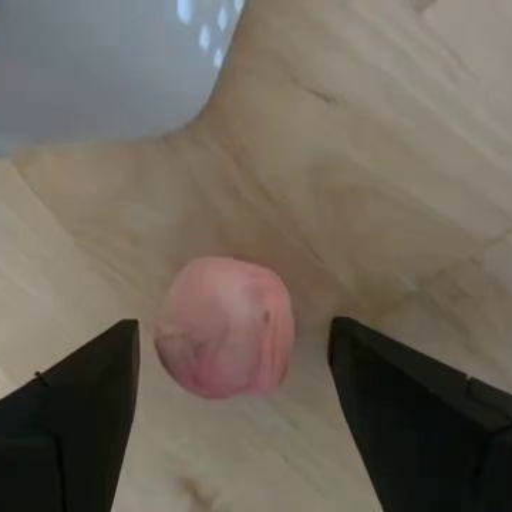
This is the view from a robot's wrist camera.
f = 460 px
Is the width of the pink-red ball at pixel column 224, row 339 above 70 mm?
no
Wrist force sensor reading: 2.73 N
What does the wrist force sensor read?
2.73 N
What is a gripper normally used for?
Grasping and holding objects.
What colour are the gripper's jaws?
The gripper's jaws are black.
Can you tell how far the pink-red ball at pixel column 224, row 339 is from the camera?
99 mm
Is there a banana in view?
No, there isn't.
